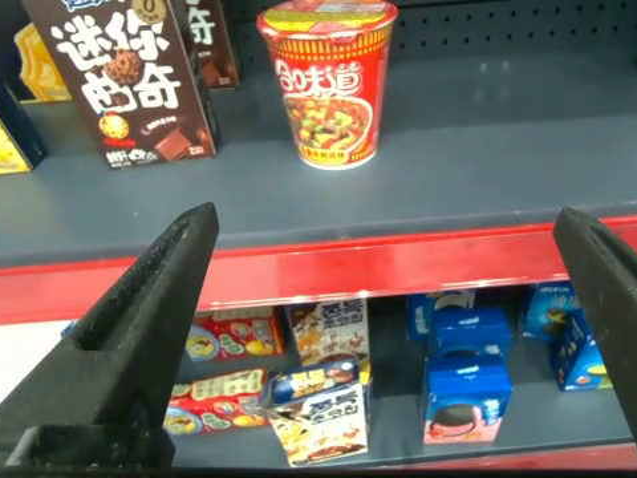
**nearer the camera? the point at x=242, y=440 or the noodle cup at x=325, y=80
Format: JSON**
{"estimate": "noodle cup at x=325, y=80"}

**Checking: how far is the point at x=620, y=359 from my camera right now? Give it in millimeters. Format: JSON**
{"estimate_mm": 92}

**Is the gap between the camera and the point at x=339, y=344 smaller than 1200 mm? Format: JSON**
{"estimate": true}

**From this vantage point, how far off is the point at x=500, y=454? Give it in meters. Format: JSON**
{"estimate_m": 0.519}

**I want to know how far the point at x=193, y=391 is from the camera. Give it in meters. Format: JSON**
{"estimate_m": 0.524}

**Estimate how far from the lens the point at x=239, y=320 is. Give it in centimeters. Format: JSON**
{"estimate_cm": 52.9}

